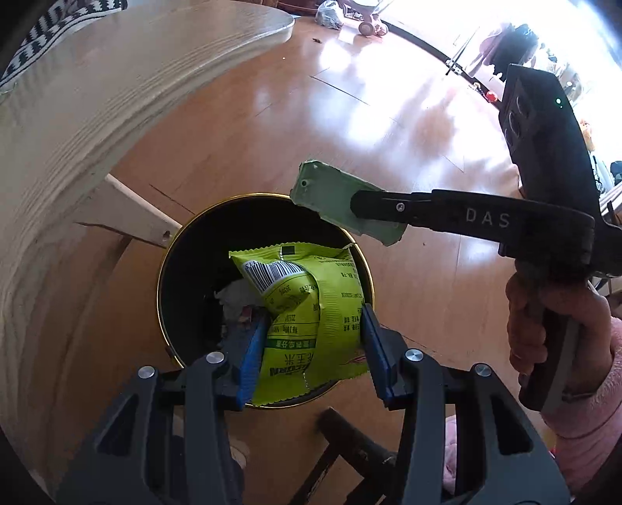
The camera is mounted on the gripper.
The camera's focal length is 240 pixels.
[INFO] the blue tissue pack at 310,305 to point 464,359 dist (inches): not in view
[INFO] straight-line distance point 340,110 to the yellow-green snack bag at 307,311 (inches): 36.7
